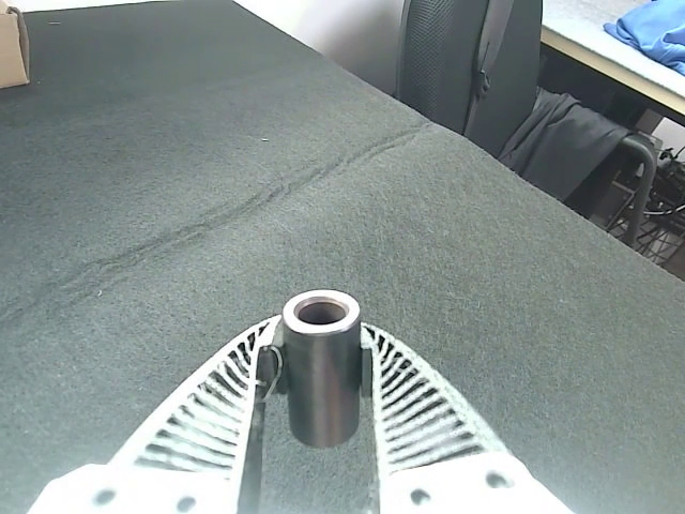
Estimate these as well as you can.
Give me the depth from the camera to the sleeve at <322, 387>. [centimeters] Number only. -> 11.9
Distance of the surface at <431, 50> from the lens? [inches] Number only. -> 25.7
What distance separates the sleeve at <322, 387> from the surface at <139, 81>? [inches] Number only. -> 14.1
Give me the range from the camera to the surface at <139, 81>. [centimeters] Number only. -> 39.3
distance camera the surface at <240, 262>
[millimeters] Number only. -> 284
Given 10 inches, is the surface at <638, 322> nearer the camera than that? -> no
